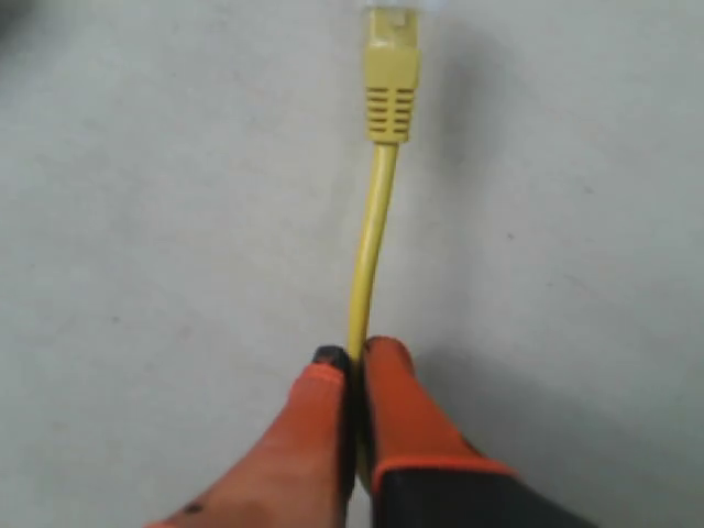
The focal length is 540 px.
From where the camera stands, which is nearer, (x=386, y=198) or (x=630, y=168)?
(x=386, y=198)

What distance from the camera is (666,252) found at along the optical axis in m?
0.16

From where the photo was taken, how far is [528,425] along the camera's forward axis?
0.529 feet

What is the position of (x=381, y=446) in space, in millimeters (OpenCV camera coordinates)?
(4, 29, 77)

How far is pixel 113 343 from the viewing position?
0.480ft

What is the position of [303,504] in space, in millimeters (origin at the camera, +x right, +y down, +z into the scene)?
(-5, 30, 63)

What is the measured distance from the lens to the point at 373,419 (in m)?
0.09

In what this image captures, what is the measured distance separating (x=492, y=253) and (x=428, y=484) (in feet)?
0.31

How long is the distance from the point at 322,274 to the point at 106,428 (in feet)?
0.24

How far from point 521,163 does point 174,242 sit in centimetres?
9.6

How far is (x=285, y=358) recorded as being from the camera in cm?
15.1

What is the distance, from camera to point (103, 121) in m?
0.14

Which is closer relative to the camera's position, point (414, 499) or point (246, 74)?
point (414, 499)

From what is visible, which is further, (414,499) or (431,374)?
(431,374)

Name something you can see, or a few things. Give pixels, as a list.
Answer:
- yellow ethernet cable (374, 220)

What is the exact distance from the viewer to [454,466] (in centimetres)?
7.1

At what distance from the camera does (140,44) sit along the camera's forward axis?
13.4cm

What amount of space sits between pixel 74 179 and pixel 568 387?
14.8 cm
